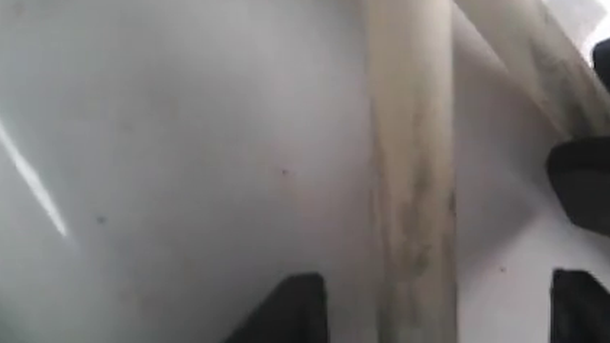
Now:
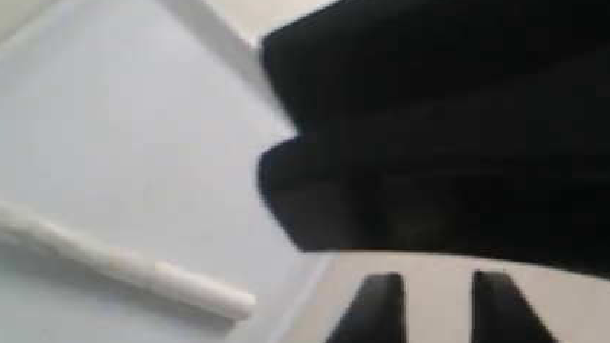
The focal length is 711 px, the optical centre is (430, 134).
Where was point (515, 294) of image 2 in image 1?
on the gripper
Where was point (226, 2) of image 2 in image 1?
out of view
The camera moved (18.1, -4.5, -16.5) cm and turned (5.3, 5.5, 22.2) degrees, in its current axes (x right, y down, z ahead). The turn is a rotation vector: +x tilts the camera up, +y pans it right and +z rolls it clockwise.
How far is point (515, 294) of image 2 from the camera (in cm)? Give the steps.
Match in image 1: it moves with the camera, so can't triangulate
Estimated depth ≈ 10.7 cm
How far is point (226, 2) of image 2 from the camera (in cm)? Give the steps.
Match in image 1: out of view, so can't triangulate
Estimated depth ≈ 42.9 cm
